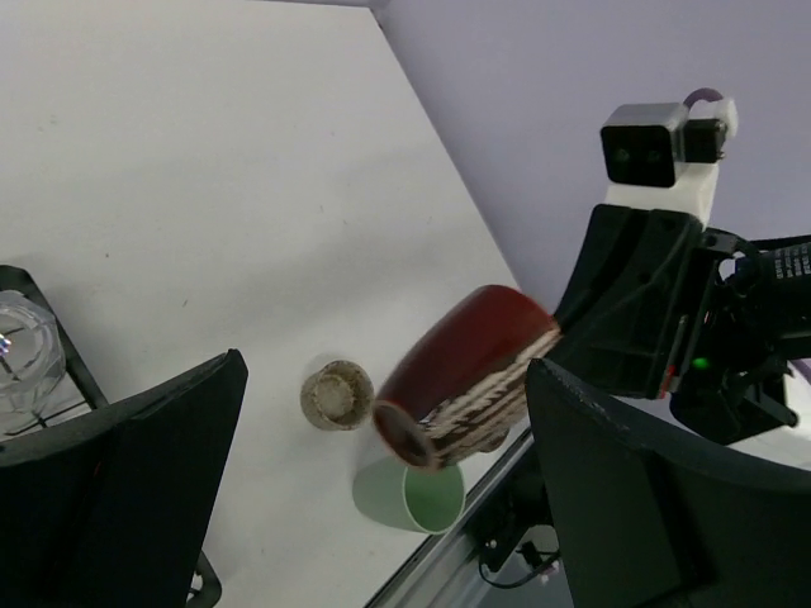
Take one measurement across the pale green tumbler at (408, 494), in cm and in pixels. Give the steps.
Physical span ≈ 11.9 cm
Endpoints: (352, 487), (464, 502)
Span in the image = √((464 − 352)² + (502 − 487)²) = 113 px
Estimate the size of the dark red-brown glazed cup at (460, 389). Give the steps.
Physical span ≈ 9.6 cm
Endpoints: (400, 456), (537, 305)
Span in the image = √((537 − 400)² + (456 − 305)²) = 204 px
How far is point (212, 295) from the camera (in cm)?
49.7
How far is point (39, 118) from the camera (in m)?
0.449
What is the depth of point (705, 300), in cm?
26.5
